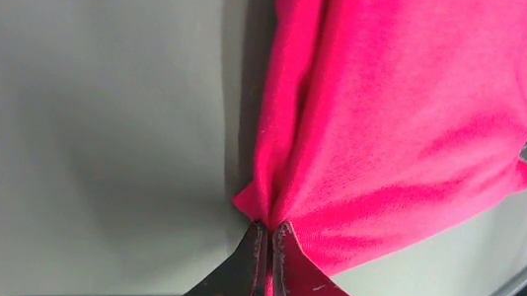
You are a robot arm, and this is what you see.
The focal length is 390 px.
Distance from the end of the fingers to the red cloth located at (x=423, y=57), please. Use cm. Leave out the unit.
9.0
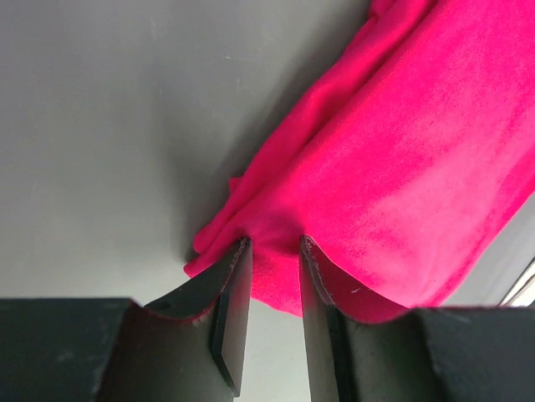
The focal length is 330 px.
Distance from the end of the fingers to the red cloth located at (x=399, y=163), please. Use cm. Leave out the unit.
7.2
